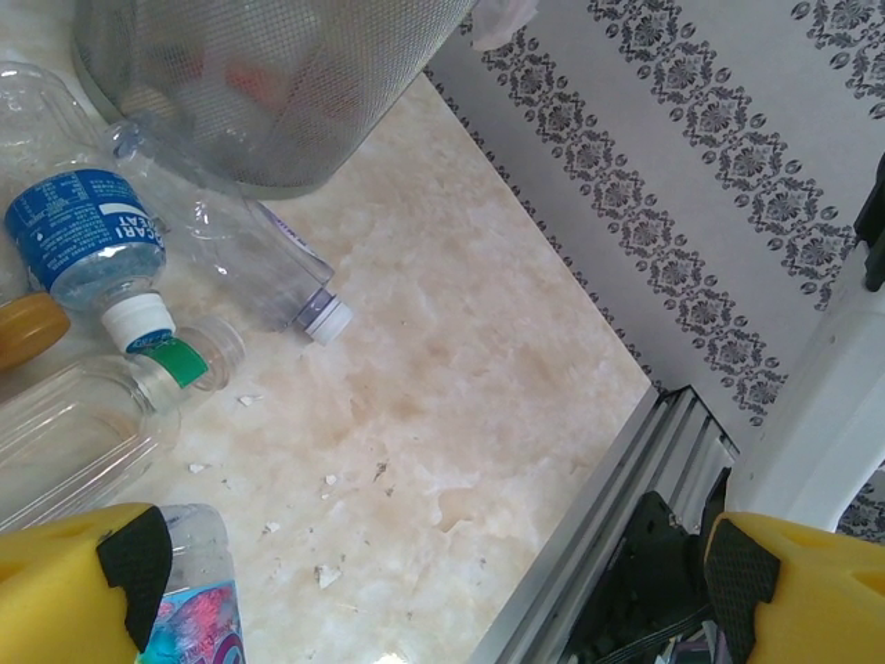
- To push the bright-labelled bottle @ (x=80, y=228) toward the gripper, which side of it should your hand go on, left or right, as seen from the camera?
(A) right
(B) left
- B
- If the grey bin @ (x=278, y=86) were pushed sideways toward the image's middle, would it go left or right?
(A) left
(B) right
- B
- If the camera swivels sideways, in which direction, right or left, does the grey bin @ (x=278, y=86) get centred before it is lost?
(A) right
(B) left
- B
